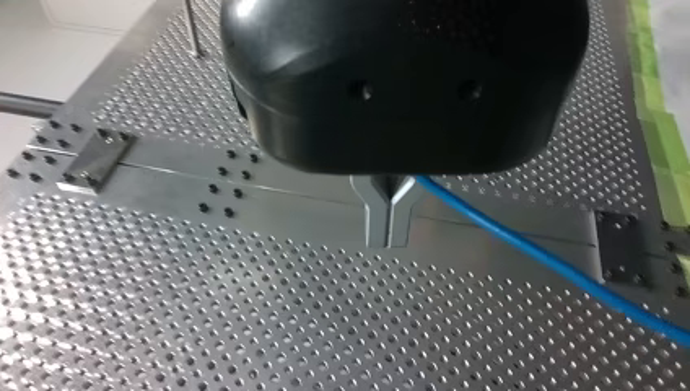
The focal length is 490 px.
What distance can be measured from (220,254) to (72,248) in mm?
158

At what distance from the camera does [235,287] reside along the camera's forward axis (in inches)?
20.00

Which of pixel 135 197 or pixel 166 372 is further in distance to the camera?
pixel 135 197

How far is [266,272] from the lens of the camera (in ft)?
1.71

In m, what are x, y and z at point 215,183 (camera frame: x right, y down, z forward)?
(-0.163, -0.033, 0.597)

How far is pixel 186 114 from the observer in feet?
2.21

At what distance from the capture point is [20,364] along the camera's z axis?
1.478ft

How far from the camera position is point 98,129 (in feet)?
2.11

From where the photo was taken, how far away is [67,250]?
52.9 centimetres

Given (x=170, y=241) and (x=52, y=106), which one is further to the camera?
(x=52, y=106)

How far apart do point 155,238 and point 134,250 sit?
0.02 meters

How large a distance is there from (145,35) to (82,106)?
18.2 cm

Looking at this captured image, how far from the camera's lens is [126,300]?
19.48 inches

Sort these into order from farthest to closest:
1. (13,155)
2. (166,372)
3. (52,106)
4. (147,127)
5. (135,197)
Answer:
(13,155) → (52,106) → (147,127) → (135,197) → (166,372)

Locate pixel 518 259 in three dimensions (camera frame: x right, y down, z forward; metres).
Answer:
(0.183, 0.053, 0.541)

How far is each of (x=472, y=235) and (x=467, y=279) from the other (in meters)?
0.06

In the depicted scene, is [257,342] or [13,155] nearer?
[257,342]

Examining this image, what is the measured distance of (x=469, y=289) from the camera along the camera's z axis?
517mm

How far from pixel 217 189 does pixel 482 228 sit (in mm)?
314

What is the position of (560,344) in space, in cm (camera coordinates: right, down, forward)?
(20.3, 12.9, 48.1)

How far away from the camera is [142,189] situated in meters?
0.59

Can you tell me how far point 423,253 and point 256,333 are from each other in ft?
0.65

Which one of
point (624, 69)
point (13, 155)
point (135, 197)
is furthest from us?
point (13, 155)
